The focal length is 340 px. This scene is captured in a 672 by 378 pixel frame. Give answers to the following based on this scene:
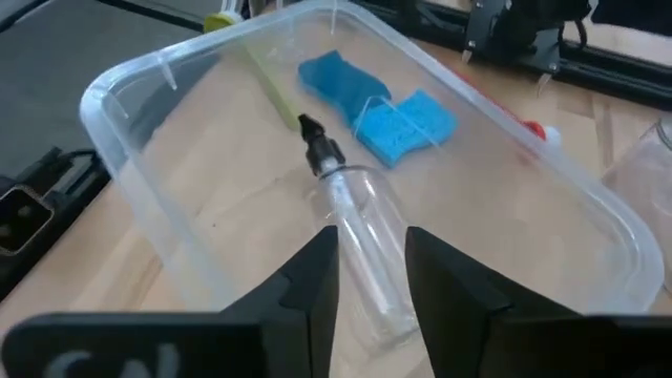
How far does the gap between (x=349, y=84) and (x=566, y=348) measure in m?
0.39

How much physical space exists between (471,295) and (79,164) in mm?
360

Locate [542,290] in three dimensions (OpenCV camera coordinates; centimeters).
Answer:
(18.5, 9.2, 30.0)

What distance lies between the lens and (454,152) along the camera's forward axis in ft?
1.24

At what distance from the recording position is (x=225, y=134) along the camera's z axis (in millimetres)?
361

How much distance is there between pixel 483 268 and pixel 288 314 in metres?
0.04

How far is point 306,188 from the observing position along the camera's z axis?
0.33 meters

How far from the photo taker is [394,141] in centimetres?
36.0

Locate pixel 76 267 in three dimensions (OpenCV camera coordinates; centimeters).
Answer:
(-20.9, 6.5, 27.2)

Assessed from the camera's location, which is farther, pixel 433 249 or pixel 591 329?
pixel 433 249

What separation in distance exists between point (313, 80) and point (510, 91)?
259 millimetres

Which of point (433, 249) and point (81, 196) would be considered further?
point (81, 196)

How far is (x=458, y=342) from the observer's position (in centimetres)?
6.8

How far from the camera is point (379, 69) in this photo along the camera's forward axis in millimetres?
441

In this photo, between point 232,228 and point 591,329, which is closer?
point 591,329

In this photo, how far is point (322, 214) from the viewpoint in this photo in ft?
1.04

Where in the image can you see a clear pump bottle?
(359, 236)

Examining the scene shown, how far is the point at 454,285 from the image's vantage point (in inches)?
2.72
